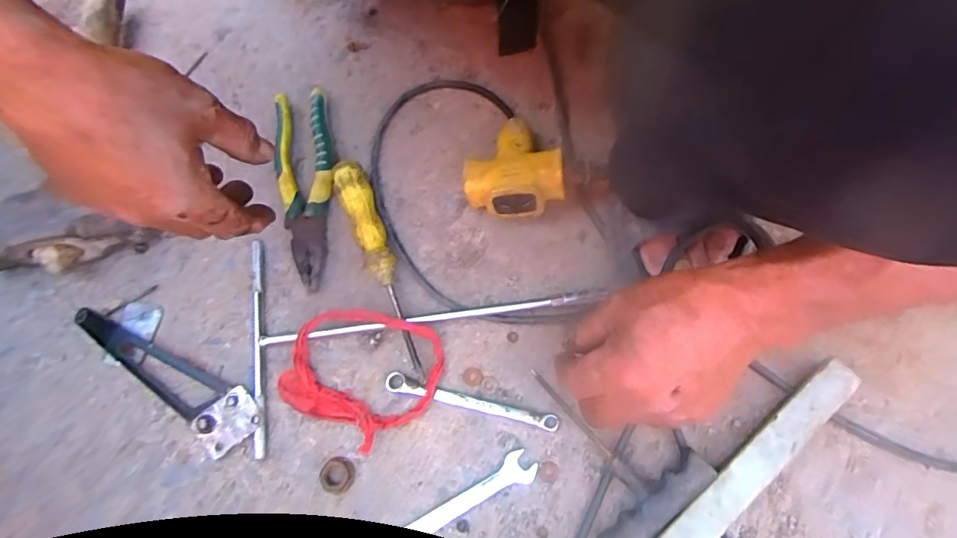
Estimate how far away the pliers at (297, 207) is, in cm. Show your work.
Edge pixels: (313, 89), (313, 292)
Physical size parallel to the image plane ≈ 18.1 cm
Size in the image = 292 - 89 = 203 px
Focal length ≈ 520 px
Distance from the camera = focal length · physical size / size in the image = 520 · 18.1 / 203 = 46.4 cm
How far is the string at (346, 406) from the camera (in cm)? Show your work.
Edge pixels: (292, 346), (430, 404)
Physical size parallel to the image plane ≈ 11.9 cm
Size in the image = √((430 - 292)² + (404 - 346)²) = 150 px
Distance from the camera = focal length · physical size / size in the image = 520 · 11.9 / 150 = 41.3 cm
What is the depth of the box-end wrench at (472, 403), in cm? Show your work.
Edge pixels: (385, 379), (560, 424)
Physical size parallel to the image plane ≈ 14.2 cm
Size in the image = √((560 - 385)² + (424 - 379)²) = 181 px
Distance from the camera = focal length · physical size / size in the image = 520 · 14.2 / 181 = 40.8 cm
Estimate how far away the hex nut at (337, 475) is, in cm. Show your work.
Edge pixels: (337, 456), (337, 494)
Physical size parallel to the image plane ≈ 2.9 cm
Size in the image = 494 - 456 = 38 px
Distance from the camera = focal length · physical size / size in the image = 520 · 2.9 / 38 = 39.7 cm
